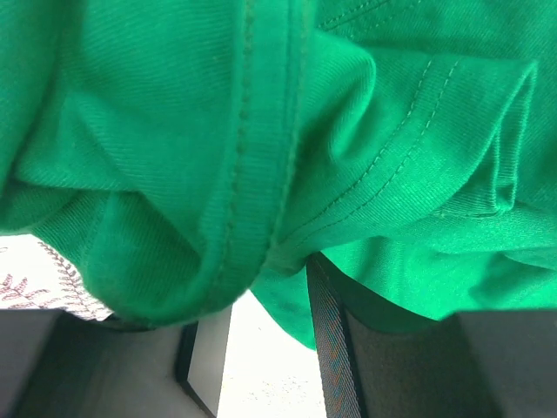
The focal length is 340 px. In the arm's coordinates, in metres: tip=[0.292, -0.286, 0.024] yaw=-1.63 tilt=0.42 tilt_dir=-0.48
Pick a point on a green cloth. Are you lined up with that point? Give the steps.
Green cloth: at (192, 145)
Going straight down, the gripper lands at: (268, 253)
Gap right in the image ~ -0.025 m
Gap up in the image ~ 0.063 m
Image right, in the arm's axes = (cos(yaw), sin(yaw)) = (cos(-1.63), sin(-1.63)) = (-0.059, -0.998)
Image up, in the arm's axes = (-sin(yaw), cos(yaw)) = (0.998, -0.059)
Move = gap right * image right + gap up * image up = -0.025 * (-0.059, -0.998) + 0.063 * (0.998, -0.059) = (0.064, 0.021) m
Goal = tip + move = (0.292, -0.286) + (0.064, 0.021) = (0.356, -0.265) m
Distance to move = sqrt(0.064**2 + 0.021**2) = 0.067 m
Lined up (within 0.02 m)? 0.067 >= 0.02, so no
